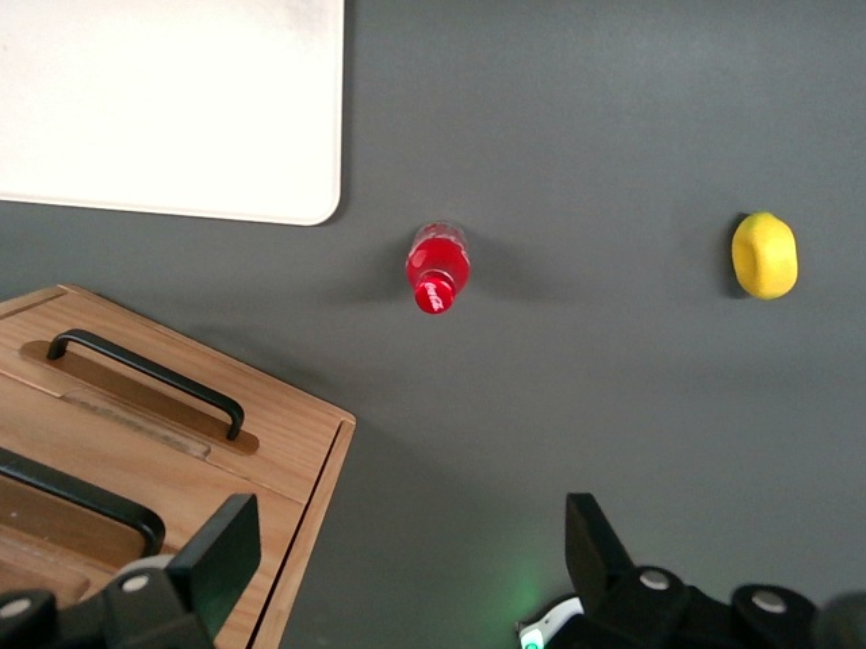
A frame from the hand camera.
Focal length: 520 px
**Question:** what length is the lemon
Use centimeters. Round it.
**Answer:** About 8 centimeters.

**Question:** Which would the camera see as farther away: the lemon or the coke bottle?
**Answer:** The lemon.

